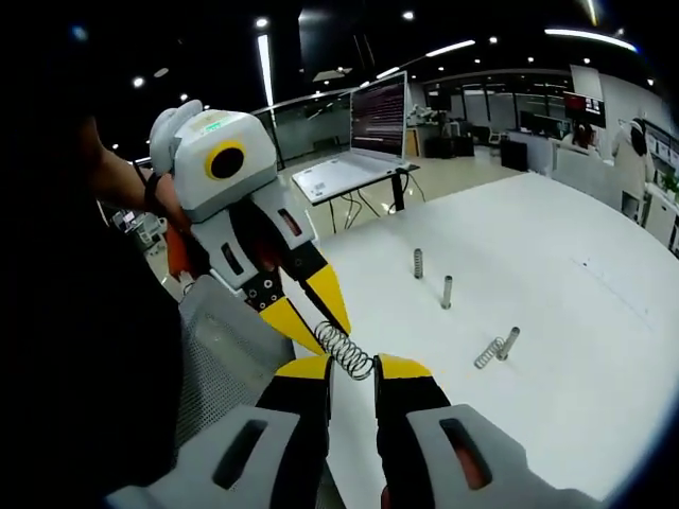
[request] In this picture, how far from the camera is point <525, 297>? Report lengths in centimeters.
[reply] Roughly 28.5 centimeters.
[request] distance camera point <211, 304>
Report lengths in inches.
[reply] Roughly 9.8 inches.
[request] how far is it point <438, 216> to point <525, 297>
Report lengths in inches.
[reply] 13.3 inches
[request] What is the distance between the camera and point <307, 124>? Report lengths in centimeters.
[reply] Somewhere near 497.1 centimeters.
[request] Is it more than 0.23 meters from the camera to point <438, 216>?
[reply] Yes.
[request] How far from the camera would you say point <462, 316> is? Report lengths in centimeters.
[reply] 29.9 centimeters from the camera.
